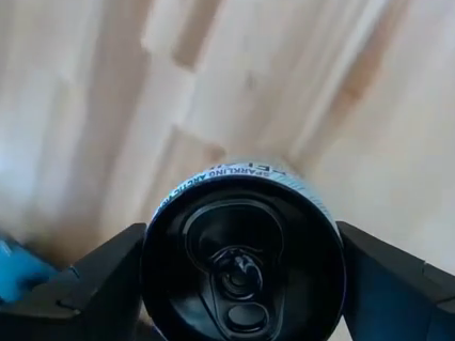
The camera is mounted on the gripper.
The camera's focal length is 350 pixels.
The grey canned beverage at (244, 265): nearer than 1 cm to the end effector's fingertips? No
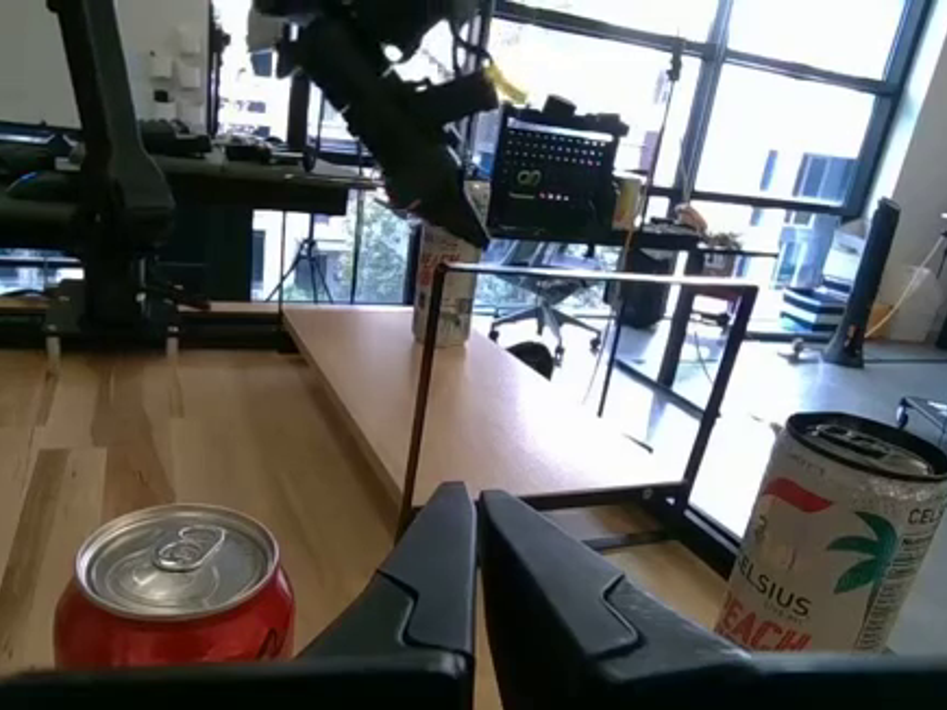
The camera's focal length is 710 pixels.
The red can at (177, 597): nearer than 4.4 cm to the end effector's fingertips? No
